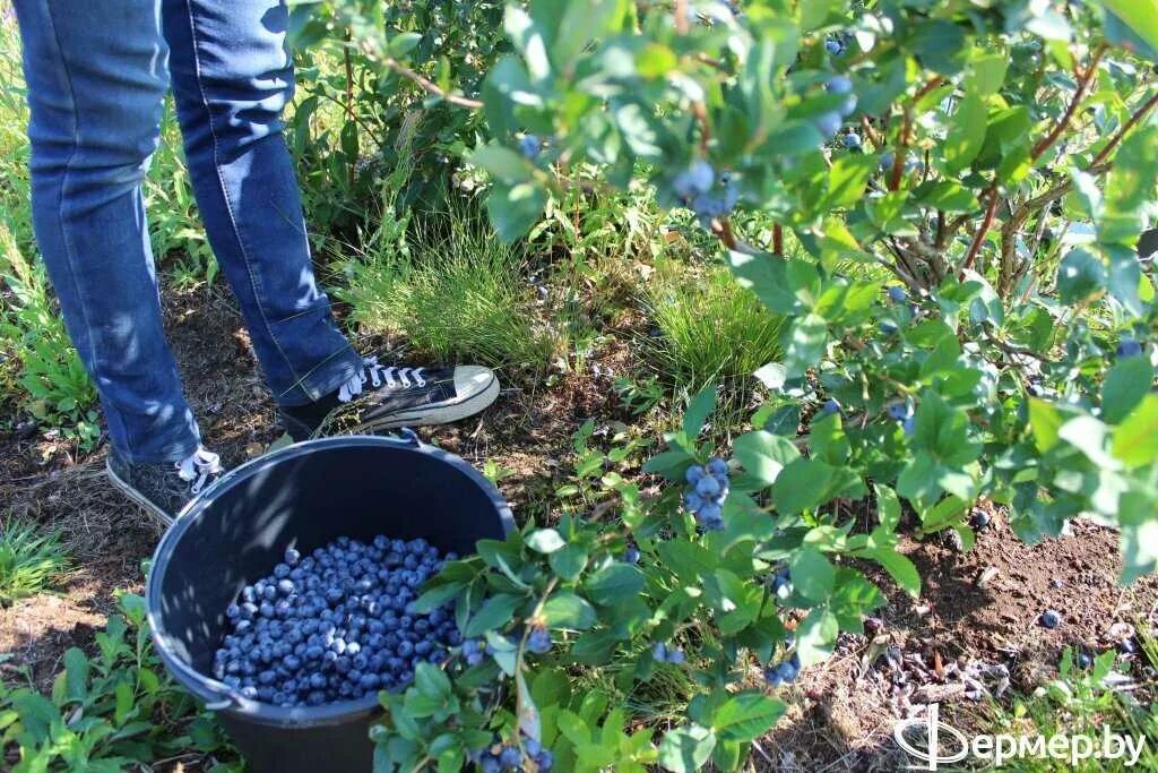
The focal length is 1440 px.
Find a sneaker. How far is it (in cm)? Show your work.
Location: (398, 398)
Edge pixels: (283, 418), (498, 383)
Size in pixels = √((498 - 283)² + (418 - 383)²) = 218 px
Real size ≈ 23.0 cm
Depth = focal length · real size / size in pixels = 1440 · 23.0 / 218 = 151.9 cm
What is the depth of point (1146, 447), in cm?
86.9
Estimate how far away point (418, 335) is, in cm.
159.2
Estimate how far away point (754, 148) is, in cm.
89.4
